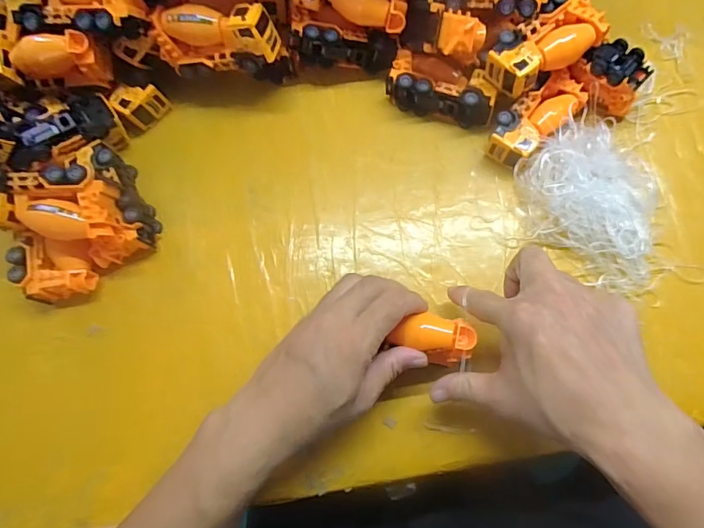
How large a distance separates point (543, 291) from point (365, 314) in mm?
122

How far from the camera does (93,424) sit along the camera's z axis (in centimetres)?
38.7

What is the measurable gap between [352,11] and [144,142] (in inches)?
9.26

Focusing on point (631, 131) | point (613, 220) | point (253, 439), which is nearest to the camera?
point (253, 439)

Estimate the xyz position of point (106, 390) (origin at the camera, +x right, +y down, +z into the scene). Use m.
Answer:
(-0.197, 0.103, 0.399)

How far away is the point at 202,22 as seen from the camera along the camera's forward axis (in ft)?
1.339

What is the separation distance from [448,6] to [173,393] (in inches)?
15.87

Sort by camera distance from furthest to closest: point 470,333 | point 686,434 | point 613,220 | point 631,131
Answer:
point 631,131
point 613,220
point 470,333
point 686,434

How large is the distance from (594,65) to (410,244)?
23.5 cm

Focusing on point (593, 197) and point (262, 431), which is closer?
point (262, 431)

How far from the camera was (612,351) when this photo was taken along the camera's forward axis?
269 mm

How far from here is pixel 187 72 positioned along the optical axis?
1.466 feet

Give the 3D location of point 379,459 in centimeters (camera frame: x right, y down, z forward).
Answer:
(2.3, 15.7, 37.3)

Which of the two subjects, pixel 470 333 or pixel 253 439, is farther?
pixel 470 333

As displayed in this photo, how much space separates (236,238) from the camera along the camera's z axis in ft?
1.432

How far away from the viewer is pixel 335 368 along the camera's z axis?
0.310m

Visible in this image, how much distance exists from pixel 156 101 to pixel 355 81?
19.2 centimetres

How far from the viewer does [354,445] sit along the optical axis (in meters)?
0.378

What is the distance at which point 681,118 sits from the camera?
433 mm

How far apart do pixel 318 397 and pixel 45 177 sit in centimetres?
27.5

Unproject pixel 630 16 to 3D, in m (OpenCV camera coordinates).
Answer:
(0.305, -0.271, 0.481)

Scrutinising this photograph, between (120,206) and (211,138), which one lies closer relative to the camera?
(120,206)

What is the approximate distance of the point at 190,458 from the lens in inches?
12.48
